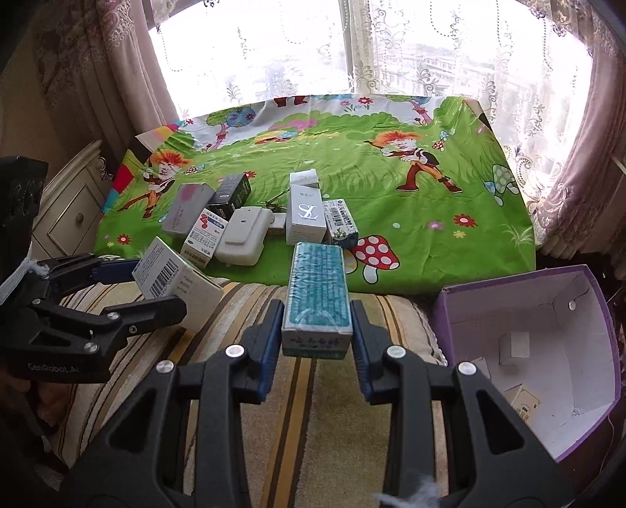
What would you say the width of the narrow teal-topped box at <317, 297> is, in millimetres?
about 30 mm

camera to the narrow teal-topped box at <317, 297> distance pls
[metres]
about 0.112 m

